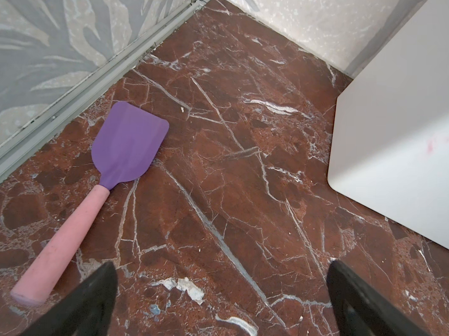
Q: In the unaltered camera image, is the pink handle to the right or left of the gripper?
A: left
Q: Starting from the middle of the photo, should the arm slide left or right to touch the pink handle?
A: left
